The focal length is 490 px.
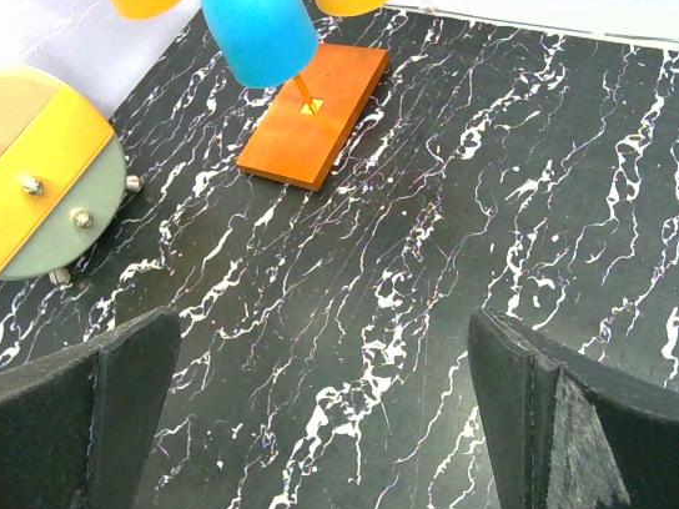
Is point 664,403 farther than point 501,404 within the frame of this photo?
No

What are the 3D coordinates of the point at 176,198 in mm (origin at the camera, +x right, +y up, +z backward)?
(-216, 74, -657)

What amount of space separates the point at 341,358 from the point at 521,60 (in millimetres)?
406

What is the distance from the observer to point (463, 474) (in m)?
0.400

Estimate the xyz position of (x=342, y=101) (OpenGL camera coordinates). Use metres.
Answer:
(0.004, 0.189, -0.611)

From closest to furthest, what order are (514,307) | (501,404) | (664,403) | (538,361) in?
1. (664,403)
2. (538,361)
3. (501,404)
4. (514,307)

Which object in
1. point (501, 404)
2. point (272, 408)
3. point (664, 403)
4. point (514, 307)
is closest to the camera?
point (664, 403)

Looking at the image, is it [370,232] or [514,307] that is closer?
[514,307]

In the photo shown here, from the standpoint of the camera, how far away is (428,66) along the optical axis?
61.8 centimetres

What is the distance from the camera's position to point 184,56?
802mm

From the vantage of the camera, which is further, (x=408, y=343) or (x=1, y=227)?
(x=1, y=227)

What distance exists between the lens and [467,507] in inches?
15.30

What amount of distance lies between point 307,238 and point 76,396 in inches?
18.53

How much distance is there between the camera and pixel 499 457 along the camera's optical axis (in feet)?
0.392

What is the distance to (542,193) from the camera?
1.608ft

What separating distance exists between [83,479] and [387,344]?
15.52 inches

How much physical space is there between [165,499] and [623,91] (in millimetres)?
627

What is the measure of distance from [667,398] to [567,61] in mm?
573

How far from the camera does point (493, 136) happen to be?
21.23 inches

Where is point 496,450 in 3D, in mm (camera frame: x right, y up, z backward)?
(40, -50, -122)

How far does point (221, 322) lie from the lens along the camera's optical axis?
1.792 feet

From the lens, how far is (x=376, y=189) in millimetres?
559

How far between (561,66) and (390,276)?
0.314 meters
